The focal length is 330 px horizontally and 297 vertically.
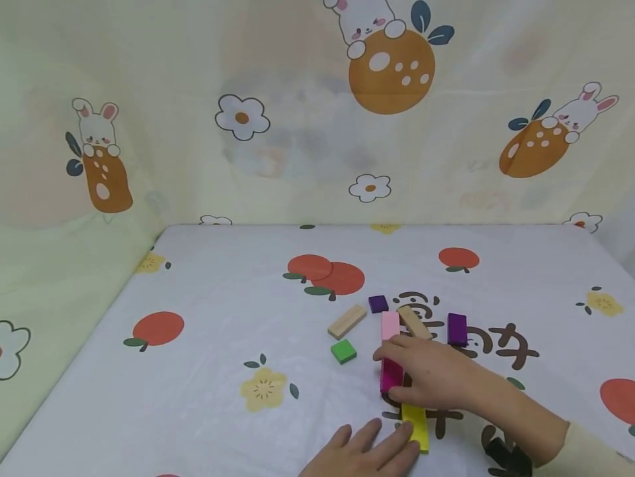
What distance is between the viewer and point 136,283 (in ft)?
2.170

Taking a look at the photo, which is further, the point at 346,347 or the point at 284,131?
the point at 284,131

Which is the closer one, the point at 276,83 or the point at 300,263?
the point at 276,83

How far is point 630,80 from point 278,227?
72.9cm

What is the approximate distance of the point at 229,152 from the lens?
0.628 meters

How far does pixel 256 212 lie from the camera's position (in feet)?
2.512

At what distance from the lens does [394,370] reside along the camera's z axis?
1.455 feet

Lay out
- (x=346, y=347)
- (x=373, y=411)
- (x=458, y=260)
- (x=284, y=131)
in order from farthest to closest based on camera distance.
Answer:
(x=458, y=260) → (x=284, y=131) → (x=346, y=347) → (x=373, y=411)

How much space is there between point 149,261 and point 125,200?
0.152 meters

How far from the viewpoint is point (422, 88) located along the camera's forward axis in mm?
507

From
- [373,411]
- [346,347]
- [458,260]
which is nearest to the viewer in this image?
[373,411]

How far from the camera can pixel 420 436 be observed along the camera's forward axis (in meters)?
0.402

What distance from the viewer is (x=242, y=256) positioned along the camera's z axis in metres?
0.719

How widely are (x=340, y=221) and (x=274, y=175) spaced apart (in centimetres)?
20.0

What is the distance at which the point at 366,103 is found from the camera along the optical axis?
0.537m

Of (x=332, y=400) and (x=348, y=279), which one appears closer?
(x=332, y=400)

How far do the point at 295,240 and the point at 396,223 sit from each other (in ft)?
0.813

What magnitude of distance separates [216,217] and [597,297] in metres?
0.808

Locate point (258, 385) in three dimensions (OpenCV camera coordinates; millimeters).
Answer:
(-85, 240, 484)

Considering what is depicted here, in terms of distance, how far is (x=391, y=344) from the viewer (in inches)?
16.85

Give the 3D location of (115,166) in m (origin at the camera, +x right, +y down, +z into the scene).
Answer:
(-0.365, -0.145, 0.621)

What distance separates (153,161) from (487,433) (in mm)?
743

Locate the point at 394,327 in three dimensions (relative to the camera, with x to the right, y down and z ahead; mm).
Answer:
(129, 165, 536)
